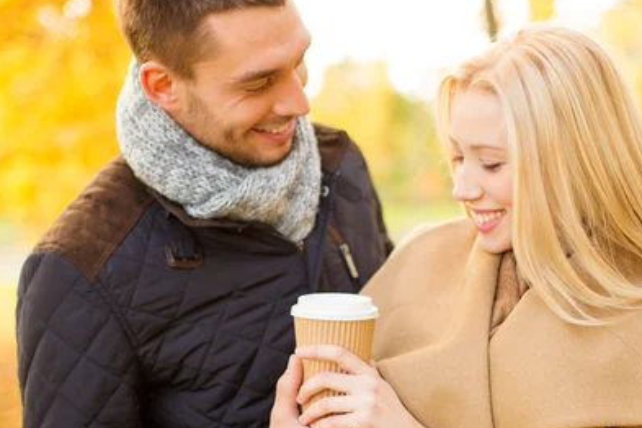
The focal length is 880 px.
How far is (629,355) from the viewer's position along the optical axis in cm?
199

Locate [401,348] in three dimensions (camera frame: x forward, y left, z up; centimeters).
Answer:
(230, -21, -35)

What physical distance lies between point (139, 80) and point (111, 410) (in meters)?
0.86

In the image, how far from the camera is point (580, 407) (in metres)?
1.96

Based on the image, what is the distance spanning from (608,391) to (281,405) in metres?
0.76

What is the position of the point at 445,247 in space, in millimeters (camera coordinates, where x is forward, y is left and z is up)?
(2473, -350, -94)

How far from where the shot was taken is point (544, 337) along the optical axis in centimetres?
206

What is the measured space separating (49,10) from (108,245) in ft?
16.0

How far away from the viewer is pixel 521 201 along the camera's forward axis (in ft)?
6.83

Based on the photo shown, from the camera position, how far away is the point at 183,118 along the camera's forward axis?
238cm

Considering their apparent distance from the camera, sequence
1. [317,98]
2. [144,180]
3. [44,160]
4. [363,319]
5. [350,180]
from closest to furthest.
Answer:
[363,319] → [144,180] → [350,180] → [44,160] → [317,98]

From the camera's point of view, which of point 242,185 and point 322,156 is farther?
point 322,156

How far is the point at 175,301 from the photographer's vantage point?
2281 mm

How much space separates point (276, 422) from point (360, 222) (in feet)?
2.72

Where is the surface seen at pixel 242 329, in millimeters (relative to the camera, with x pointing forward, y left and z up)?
(2346, 206, -305)

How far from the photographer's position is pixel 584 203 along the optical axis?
6.97 ft

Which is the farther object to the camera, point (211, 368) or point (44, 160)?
point (44, 160)

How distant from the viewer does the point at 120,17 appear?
8.25ft

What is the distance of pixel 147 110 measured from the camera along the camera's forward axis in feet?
7.82

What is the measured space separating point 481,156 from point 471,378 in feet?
1.78

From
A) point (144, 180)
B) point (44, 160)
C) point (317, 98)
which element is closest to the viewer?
point (144, 180)

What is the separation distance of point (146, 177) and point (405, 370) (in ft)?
2.75

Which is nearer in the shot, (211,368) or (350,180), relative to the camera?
(211,368)
